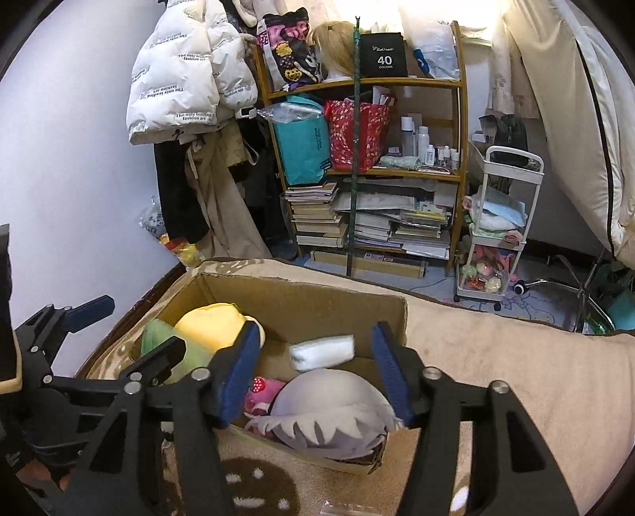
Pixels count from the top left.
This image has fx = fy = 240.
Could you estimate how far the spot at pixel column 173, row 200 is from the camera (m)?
0.821 m.
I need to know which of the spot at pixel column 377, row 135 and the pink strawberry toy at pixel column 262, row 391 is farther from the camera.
The spot at pixel column 377, row 135.
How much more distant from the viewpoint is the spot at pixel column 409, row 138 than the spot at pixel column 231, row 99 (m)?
0.101 m.
